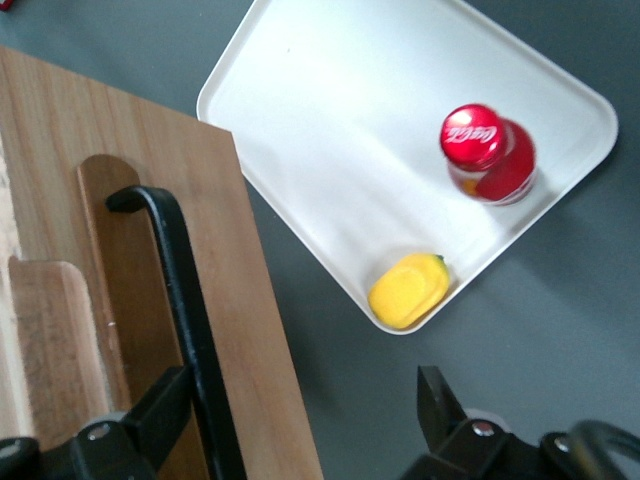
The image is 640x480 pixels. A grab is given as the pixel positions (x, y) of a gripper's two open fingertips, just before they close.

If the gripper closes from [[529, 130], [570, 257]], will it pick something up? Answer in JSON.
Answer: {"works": false, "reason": "finger_hits_object"}

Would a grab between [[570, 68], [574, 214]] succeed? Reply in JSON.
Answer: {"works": false, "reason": "misses"}

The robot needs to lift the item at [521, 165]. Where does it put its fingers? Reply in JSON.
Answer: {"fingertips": [[486, 210], [494, 88]]}

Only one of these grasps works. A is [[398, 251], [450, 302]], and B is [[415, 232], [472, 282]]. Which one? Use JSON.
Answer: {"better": "A", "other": "slips"}

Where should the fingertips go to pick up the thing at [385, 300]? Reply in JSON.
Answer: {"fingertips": [[387, 258], [440, 315]]}

